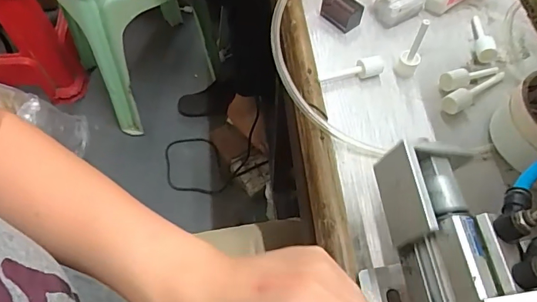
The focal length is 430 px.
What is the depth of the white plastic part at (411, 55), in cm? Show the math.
Edges: (429, 20), (399, 76)
Physical size ≈ 5.8 cm
Apparent size = sqrt((429 - 399)^2 + (76 - 20)^2) = 64 px
Depth = focal length * physical size / apparent size = 430 * 5.8 / 64 = 39.0 cm
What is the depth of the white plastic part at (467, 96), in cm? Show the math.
Edges: (441, 109), (504, 75)
Physical size ≈ 6.7 cm
Apparent size = sqrt((504 - 441)^2 + (109 - 75)^2) = 72 px
Depth = focal length * physical size / apparent size = 430 * 6.7 / 72 = 40.0 cm
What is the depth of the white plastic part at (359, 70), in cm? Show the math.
Edges: (318, 79), (384, 63)
Physical size ≈ 6.4 cm
Apparent size = sqrt((384 - 318)^2 + (79 - 63)^2) = 68 px
Depth = focal length * physical size / apparent size = 430 * 6.4 / 68 = 40.5 cm
